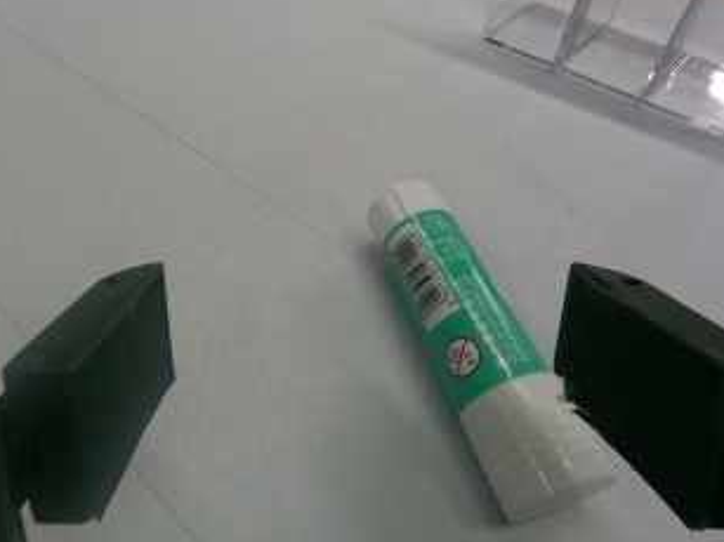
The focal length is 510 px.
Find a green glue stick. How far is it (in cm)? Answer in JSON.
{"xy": [538, 448], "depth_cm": 11.2}
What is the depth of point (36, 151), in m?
0.21
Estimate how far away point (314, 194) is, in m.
0.20
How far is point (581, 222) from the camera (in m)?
0.18
